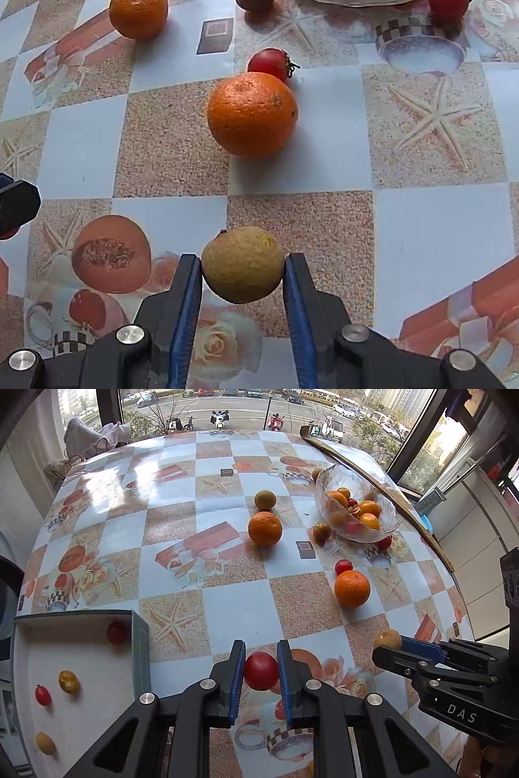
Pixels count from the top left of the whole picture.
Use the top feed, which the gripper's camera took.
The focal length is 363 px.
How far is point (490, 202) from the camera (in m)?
0.132
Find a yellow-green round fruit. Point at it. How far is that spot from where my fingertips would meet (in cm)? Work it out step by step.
Where the fingertips would meet: at (243, 274), depth ≈ 12.9 cm
Yellow-green round fruit: at (243, 265), depth ≈ 11.1 cm
Ahead = object depth − fingertip depth = 11.1 − 12.9 = -1.8 cm
Right of the fingertips ≈ 0.0 cm
Down from the fingertips ≈ -0.8 cm
Total distance = √(ahead² + right² + down²) = √((-1.8)² + 0.0² + (-0.8)²) = 2.0 cm
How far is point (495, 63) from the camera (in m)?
0.146
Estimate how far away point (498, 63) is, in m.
0.145
